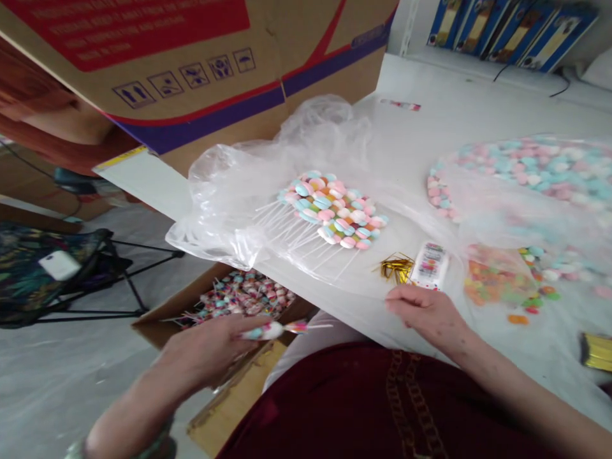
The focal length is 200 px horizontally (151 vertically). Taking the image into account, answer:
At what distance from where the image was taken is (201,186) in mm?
405

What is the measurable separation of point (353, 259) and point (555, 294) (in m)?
0.36

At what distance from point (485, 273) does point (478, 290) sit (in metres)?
0.04

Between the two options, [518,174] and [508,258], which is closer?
[508,258]

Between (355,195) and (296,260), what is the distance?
191 millimetres

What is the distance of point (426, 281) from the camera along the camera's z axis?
0.32 metres

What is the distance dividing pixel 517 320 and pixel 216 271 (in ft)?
2.57

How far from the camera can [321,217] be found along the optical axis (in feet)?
1.19

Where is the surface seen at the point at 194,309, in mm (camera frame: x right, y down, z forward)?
(-339, 338, 758)

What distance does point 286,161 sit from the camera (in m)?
0.43

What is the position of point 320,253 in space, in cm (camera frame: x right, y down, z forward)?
(2.9, 6.0, 38.0)

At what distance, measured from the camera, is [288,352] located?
397 millimetres

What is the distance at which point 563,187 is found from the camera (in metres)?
0.27

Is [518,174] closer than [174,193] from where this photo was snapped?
Yes

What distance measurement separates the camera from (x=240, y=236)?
0.34 m

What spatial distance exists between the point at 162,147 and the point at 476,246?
55.1cm

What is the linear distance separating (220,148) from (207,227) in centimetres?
17.4

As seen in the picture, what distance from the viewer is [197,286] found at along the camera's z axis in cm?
70.7

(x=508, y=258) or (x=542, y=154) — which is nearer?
(x=508, y=258)

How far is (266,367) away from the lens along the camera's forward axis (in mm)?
455

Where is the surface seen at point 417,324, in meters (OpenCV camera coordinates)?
(0.121, 0.139, 0.202)
